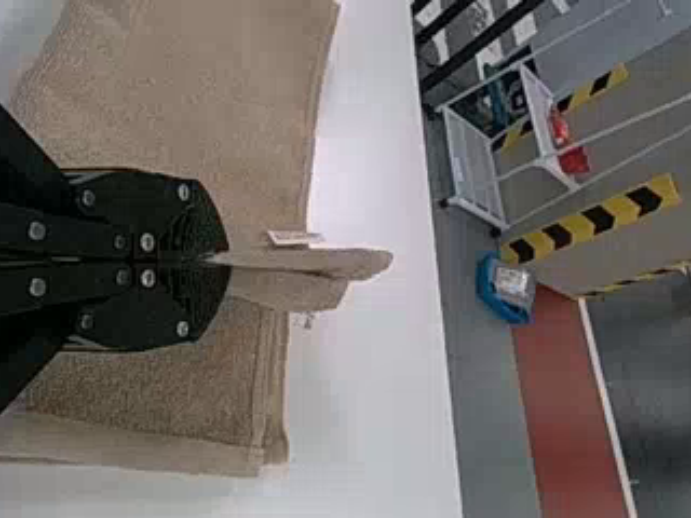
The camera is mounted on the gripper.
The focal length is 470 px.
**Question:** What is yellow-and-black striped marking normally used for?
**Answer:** It is normally used to warn people of a hazard or mark an area where they should take care.

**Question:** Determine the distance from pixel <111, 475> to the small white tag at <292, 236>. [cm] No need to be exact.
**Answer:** 18 cm

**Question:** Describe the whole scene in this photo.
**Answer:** A black gripper is pinching part of a beige towel that lies on a white table. Beyond the table edge is a floor with grey and red areas, along with a white metal-framed cart, a blue container and yellow-and-black striped markings. The background appears turned on its side.

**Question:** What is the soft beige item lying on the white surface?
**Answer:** A towel

